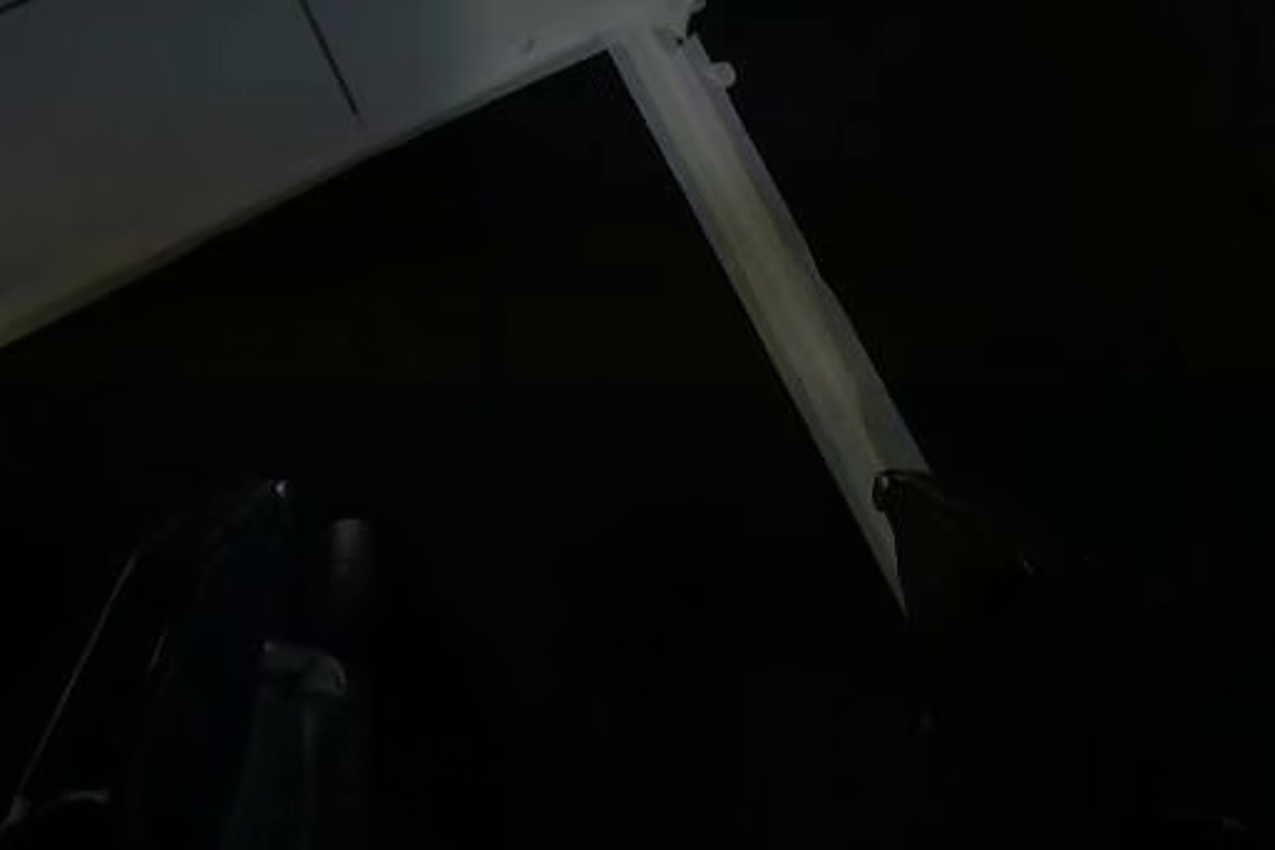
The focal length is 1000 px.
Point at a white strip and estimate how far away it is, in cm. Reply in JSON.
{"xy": [808, 334], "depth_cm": 69.7}
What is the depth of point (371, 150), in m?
0.69
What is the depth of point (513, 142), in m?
0.70
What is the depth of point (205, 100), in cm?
68.8
